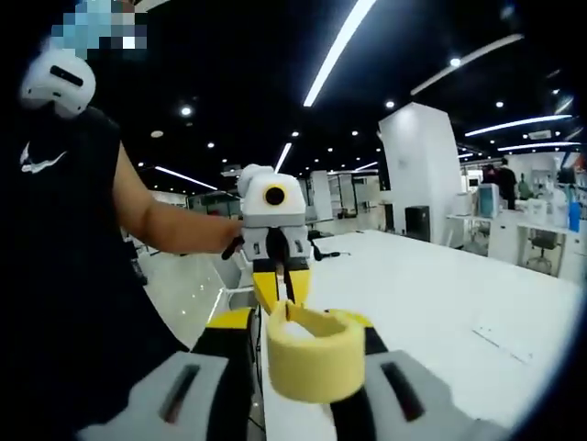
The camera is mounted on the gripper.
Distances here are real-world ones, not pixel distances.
The distance from pixel (412, 114) to pixel (404, 253) is 8.3 ft.
Pixel (273, 281) lies at roughly 0.5 ft from the camera.
Measured from the camera, pixel (206, 302) is 7.9 ft away.
Relative to the camera, pixel (412, 114) sits at a depth of 7.2 ft.
